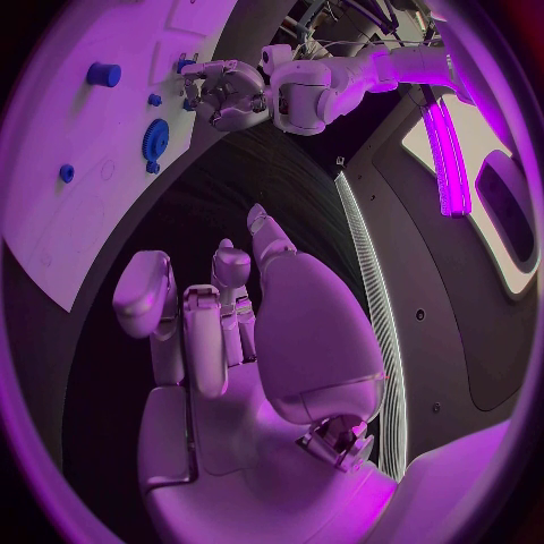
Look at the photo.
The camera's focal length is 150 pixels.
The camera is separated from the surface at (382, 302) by one hundred twenty-two centimetres.
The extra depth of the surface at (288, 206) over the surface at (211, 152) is twenty-seven centimetres.
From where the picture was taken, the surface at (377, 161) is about one hundred seventy-two centimetres away.
